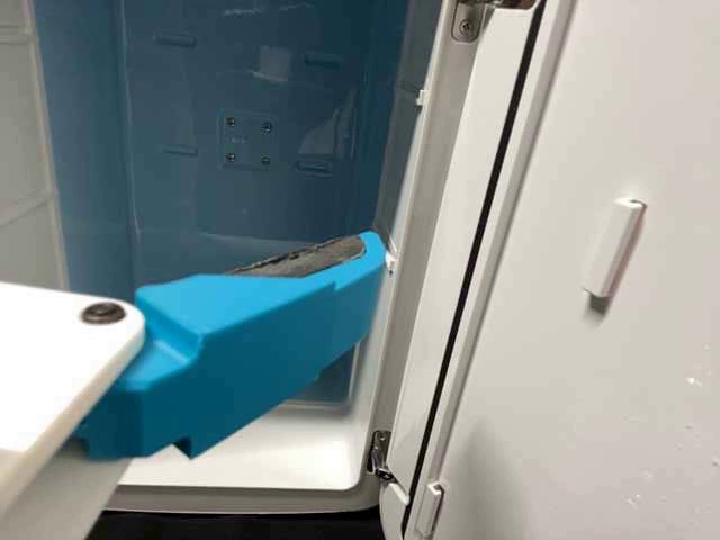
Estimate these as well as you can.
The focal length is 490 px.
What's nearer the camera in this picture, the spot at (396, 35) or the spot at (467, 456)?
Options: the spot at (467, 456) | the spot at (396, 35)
the spot at (467, 456)
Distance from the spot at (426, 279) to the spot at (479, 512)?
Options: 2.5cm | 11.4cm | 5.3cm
11.4cm
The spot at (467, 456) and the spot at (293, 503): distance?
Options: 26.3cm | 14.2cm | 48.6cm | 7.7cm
14.2cm
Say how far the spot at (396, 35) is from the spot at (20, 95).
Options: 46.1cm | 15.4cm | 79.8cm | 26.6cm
26.6cm
